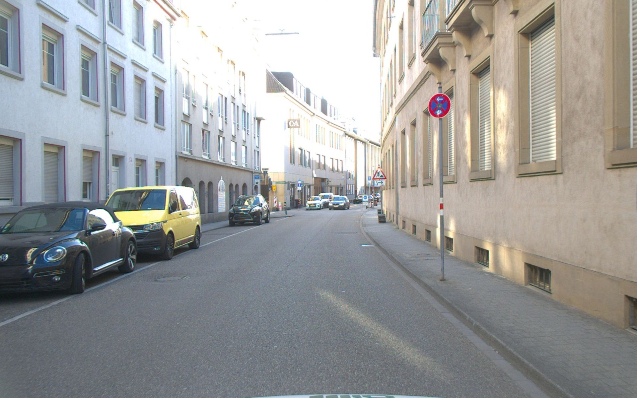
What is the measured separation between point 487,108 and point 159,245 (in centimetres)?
828

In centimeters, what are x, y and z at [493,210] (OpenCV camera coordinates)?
(325, 26, 1023)

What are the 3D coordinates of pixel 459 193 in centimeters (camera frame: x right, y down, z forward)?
(323, -5, 1271)

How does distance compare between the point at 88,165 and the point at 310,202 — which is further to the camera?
the point at 310,202

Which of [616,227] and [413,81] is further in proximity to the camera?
[413,81]

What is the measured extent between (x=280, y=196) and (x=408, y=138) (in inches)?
1545

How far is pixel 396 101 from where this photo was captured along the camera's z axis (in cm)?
2582

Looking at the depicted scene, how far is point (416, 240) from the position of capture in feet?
57.8

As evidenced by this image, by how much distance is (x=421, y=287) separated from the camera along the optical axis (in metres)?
9.53

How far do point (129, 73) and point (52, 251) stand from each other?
44.2ft

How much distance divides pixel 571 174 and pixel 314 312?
383 centimetres

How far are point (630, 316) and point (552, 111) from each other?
334cm

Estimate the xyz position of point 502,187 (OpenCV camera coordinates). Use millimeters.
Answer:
(3248, -145, 9719)

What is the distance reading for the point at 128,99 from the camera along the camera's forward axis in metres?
20.3

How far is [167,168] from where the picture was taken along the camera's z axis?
24550mm

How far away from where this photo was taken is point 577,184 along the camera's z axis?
6915mm

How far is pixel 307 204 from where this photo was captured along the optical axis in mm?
61128

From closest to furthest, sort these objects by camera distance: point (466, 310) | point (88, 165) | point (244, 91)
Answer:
point (466, 310) → point (88, 165) → point (244, 91)

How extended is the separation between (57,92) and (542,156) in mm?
12999

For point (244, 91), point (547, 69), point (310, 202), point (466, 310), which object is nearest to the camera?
point (466, 310)

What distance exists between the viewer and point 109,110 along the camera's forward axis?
18.4 m

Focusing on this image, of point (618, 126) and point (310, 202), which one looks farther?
point (310, 202)

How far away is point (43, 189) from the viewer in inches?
579
